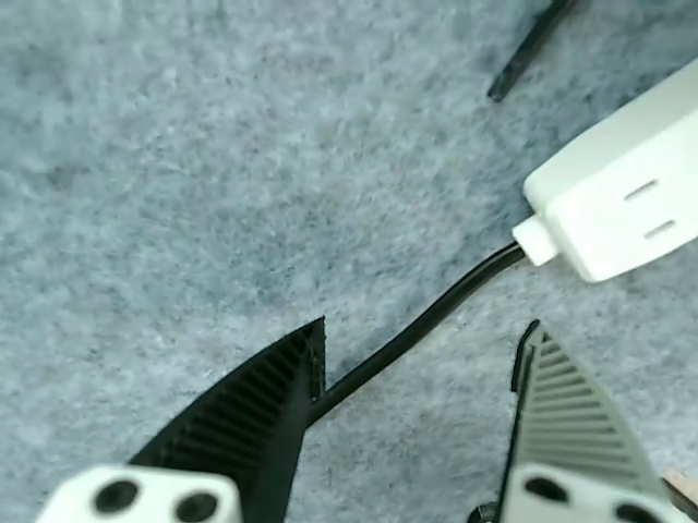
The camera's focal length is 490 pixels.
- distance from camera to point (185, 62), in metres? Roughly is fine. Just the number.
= 0.10
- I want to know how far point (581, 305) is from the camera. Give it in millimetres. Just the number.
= 140
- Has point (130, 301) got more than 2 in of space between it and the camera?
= Yes.
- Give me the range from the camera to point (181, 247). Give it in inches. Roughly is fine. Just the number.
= 5
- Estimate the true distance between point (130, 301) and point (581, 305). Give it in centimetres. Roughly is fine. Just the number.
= 12
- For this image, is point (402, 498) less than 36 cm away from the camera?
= Yes.
